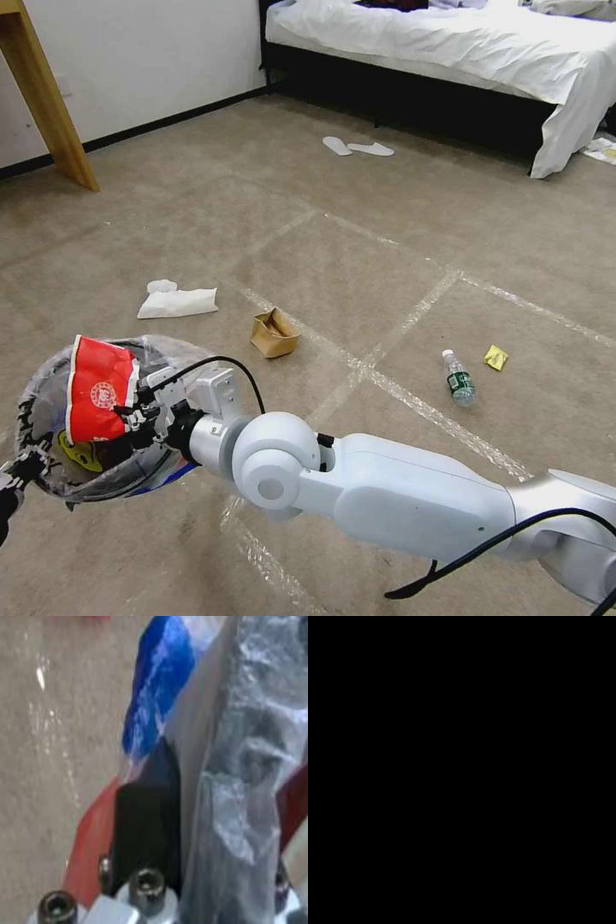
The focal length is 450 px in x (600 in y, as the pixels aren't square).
> Checking: how far is the point at (103, 697) from my camera right now? Measure in centimetres. Number only.
60.8
> distance camera the point at (68, 777)
Measure in centimetres. Number only.
53.8
> What is the distance between the camera and the point at (63, 757)? Measure in centimetres. Number only.
54.4
> Estimate the camera's range to the point at (11, 712). Measure in centimetres. Number only.
53.1
> What's the distance from my viewpoint to the point at (21, 809)? Measure in centimetres. Number only.
49.3
> How far back from the lens is the point at (28, 877)? Measure in centimetres. Number only.
47.1
> does the point at (20, 838) sit further than 92 cm away from the lens
No
> What distance separates the point at (21, 809) from the point at (103, 697)? Measure in centimetres. Number only.
17.5
